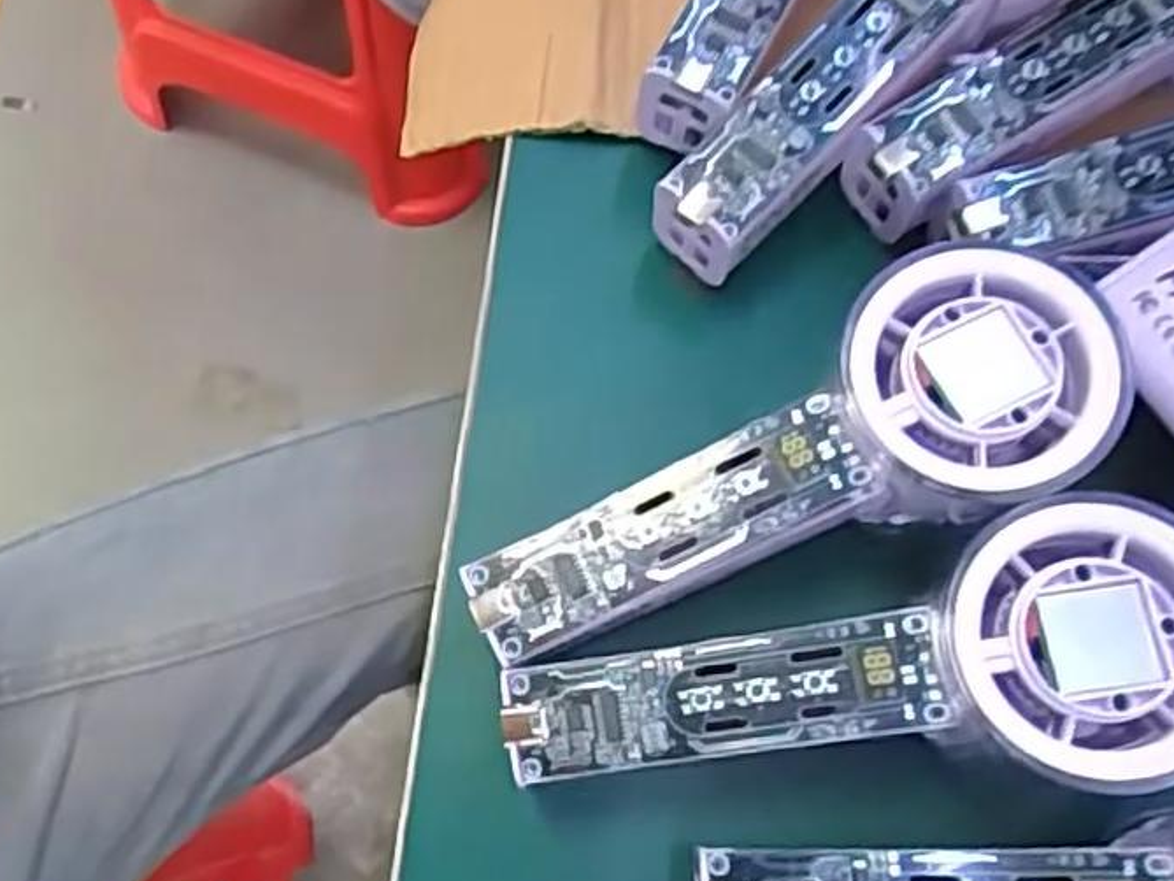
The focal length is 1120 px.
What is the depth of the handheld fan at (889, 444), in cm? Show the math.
Endpoints: (461, 573), (1125, 355)
Actual span ≈ 15.8 cm
Span in the image = √((1125 − 461)² + (573 − 355)²) = 699 px
Distance = focal length × actual span ÷ span in the image = 1120 × 15.8 ÷ 699 = 25.3 cm
